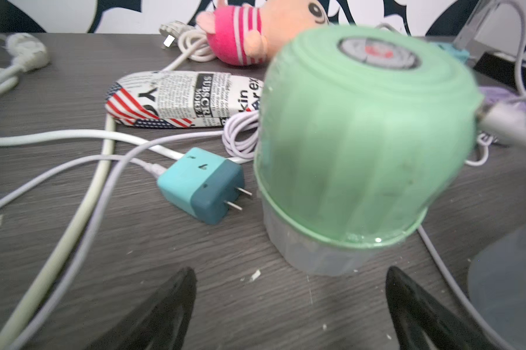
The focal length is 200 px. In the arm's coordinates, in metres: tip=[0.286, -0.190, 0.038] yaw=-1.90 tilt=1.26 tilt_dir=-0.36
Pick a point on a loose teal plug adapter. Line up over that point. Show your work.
Loose teal plug adapter: at (202, 184)
Spot straight below the gripper: (281, 294)
Gap right in the picture ≈ -0.054 m
Gap up in the picture ≈ 0.049 m
Picture right, in the arm's axes = (cos(yaw), sin(yaw)) = (cos(-1.90), sin(-1.90)) = (-0.323, -0.946)
Picture up, in the arm's axes = (-sin(yaw), cos(yaw)) = (0.946, -0.323)
Move = gap right × picture right + gap up × picture up = -0.054 × (-0.323, -0.946) + 0.049 × (0.946, -0.323) = (0.064, 0.035) m
Goal = tip + move = (0.286, -0.190) + (0.064, 0.035) = (0.350, -0.155) m
Distance to move = √(0.064² + 0.035²) = 0.073 m
Lined up before moving (within 0.02 m)? 0.073 ≥ 0.02, so no
